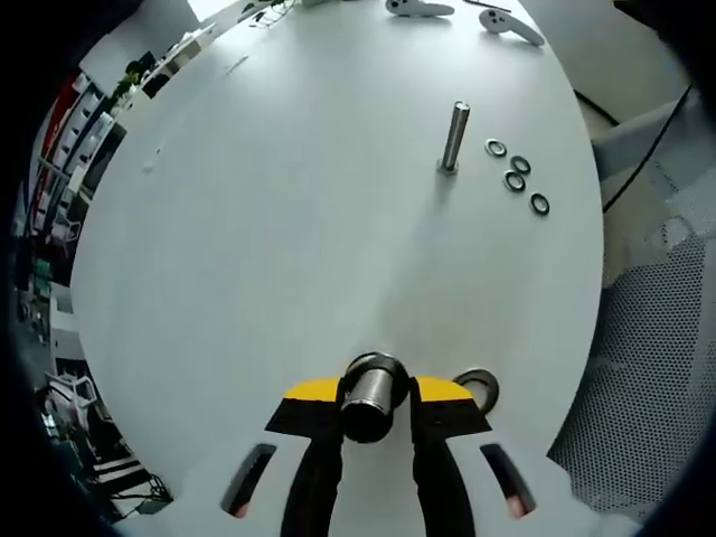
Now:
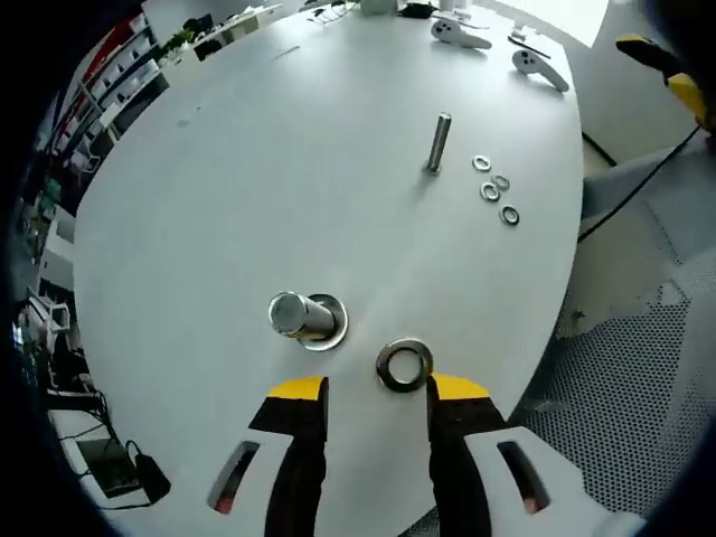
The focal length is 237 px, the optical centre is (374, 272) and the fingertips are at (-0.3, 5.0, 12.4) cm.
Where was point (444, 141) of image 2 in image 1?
[462, 135]
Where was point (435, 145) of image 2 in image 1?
[451, 141]
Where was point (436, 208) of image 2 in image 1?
[465, 213]
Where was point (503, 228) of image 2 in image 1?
[536, 220]
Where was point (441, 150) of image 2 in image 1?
[458, 145]
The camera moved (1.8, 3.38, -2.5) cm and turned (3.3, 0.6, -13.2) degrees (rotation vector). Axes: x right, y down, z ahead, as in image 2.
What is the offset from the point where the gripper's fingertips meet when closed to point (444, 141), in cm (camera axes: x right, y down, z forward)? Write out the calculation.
In image 1: (462, 135)
Lens distortion: too large to triangulate
Estimated depth ≈ 15.1 cm
Right of the camera ≈ 5.2 cm
Down from the camera ≈ -9.7 cm
From the fingertips = (right, down, depth) - fingertips = (5.2, -9.7, 15.1) - (-0.3, 5.0, 12.4) = (5.5, -14.7, 2.7) cm
Is that point where the fingertips would close? no
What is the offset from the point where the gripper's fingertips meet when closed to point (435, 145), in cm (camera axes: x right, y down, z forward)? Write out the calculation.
In image 1: (451, 141)
Lens distortion: too large to triangulate
Estimated depth ≈ 15.7 cm
Right of the camera ≈ 4.6 cm
Down from the camera ≈ -9.6 cm
From the fingertips = (right, down, depth) - fingertips = (4.6, -9.6, 15.7) - (-0.3, 5.0, 12.4) = (4.9, -14.6, 3.3) cm
Is that point where the fingertips would close? no
